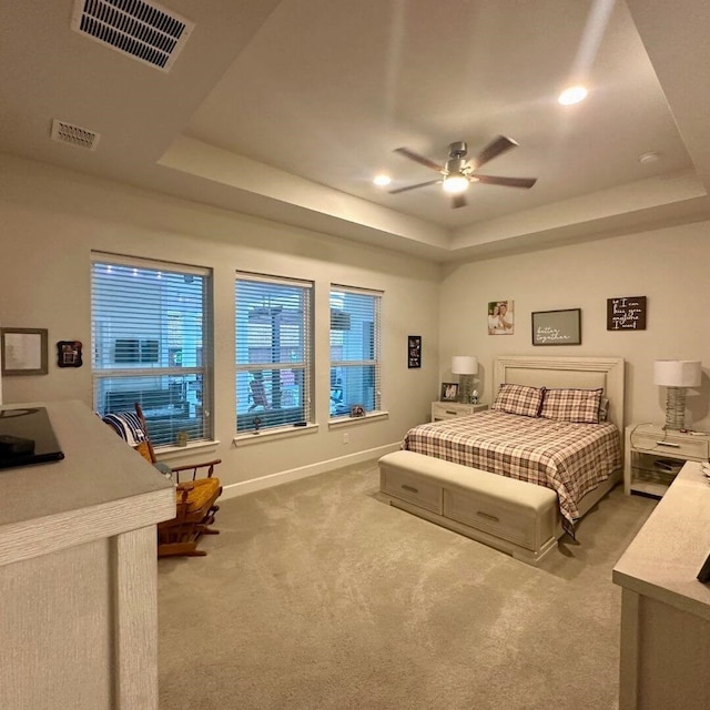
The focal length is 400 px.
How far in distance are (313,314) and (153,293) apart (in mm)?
1557

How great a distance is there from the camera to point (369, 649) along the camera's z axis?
1.87m

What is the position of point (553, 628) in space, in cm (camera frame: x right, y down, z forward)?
(98, 135, 199)

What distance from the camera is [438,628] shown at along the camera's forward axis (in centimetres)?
200

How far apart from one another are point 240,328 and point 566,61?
306 cm

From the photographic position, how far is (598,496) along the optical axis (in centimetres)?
353

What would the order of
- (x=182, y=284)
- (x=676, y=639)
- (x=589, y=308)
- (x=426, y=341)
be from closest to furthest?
1. (x=676, y=639)
2. (x=182, y=284)
3. (x=589, y=308)
4. (x=426, y=341)

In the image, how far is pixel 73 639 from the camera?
0.55 metres

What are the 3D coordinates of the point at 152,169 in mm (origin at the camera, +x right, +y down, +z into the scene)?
(-1413, -1297, 2807)

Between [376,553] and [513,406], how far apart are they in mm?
2599

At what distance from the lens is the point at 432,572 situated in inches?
97.2

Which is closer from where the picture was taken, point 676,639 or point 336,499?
point 676,639

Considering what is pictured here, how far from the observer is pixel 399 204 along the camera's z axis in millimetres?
4215

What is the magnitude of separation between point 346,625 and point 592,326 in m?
3.92

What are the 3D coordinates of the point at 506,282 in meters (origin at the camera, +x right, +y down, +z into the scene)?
(1.91, -0.92, 5.07)

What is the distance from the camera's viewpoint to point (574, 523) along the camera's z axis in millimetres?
2805

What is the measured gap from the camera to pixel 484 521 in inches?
112

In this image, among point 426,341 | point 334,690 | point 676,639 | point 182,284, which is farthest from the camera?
point 426,341

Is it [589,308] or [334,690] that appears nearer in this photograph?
[334,690]

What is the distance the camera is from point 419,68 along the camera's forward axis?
7.04ft

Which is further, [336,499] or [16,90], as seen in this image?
[336,499]

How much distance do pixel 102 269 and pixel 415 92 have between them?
2535 millimetres

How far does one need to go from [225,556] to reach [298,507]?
86 centimetres
